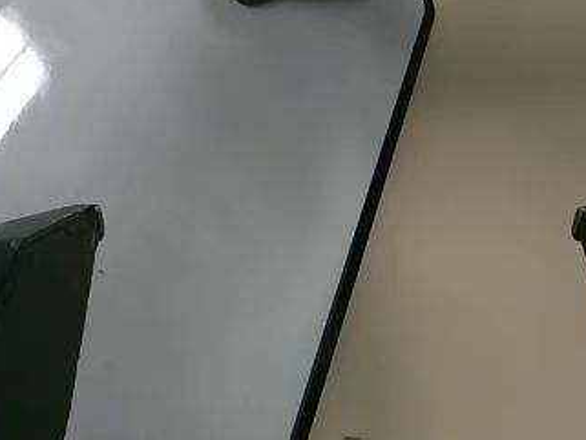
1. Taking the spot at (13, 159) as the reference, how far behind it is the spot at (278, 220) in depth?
Around 1.3 inches.
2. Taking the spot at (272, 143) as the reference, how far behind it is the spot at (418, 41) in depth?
Around 2.0 inches.
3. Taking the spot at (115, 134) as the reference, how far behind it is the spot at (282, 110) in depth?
Around 1.2 inches.
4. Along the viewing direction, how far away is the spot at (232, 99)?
Around 8.1 inches.
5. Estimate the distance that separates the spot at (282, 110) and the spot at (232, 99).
Around 0.6 inches.
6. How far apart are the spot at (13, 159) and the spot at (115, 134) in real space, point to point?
Around 1.1 inches.
